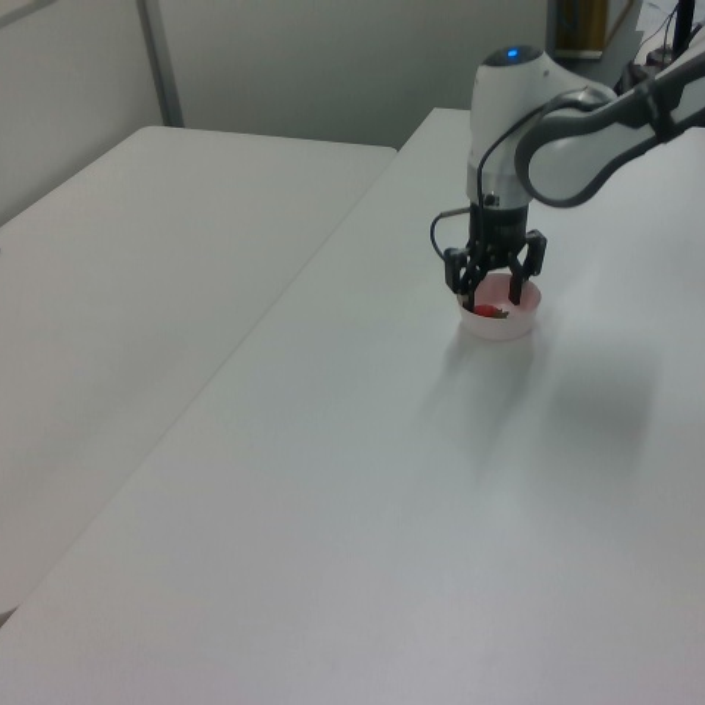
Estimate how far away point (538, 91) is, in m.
1.016
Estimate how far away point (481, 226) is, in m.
1.133
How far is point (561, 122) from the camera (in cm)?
93.9
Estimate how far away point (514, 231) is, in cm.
113.0
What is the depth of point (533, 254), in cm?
120.4
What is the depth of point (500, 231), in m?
1.125
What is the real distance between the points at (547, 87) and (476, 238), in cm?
21.4
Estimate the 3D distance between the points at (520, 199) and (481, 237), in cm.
7.5
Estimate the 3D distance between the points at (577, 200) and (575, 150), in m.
0.062
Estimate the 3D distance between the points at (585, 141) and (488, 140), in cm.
15.1
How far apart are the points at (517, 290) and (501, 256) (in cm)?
6.8
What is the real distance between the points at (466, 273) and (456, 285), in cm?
3.1
